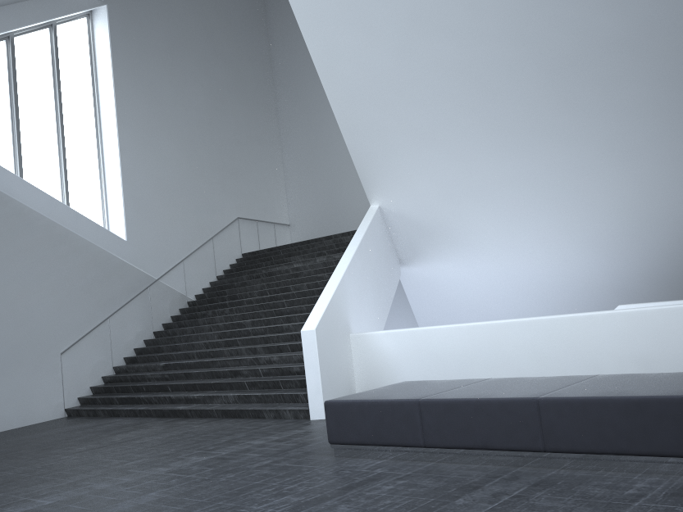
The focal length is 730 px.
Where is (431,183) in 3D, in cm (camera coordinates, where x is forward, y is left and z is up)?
(1441, -178, 144)

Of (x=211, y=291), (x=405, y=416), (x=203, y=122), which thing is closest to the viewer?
(x=405, y=416)

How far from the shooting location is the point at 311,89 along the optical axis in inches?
953

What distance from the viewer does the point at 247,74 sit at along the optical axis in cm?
2356

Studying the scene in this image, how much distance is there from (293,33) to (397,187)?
1178 cm

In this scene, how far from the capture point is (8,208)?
13864 mm

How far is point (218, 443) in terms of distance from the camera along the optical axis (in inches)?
357

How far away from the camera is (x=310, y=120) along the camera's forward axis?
79.5 ft

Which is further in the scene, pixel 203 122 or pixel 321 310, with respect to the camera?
pixel 203 122

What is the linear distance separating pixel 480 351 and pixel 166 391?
246 inches

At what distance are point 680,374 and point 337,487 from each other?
3.16 metres

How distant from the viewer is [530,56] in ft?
35.0

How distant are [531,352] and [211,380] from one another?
232 inches

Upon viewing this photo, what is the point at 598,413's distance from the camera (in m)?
5.73

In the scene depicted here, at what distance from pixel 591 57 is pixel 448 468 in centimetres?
652

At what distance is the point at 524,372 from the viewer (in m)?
10.2

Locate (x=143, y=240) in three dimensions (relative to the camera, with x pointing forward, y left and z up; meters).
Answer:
(17.55, 4.82, 0.38)

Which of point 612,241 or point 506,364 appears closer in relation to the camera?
point 506,364

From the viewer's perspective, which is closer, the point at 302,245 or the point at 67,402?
the point at 67,402

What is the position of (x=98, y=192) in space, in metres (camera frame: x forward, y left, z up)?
(17.18, 5.82, 1.53)

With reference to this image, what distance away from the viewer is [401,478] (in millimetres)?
6217

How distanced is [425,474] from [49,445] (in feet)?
21.9

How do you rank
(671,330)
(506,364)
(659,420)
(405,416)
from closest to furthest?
(659,420) < (405,416) < (671,330) < (506,364)
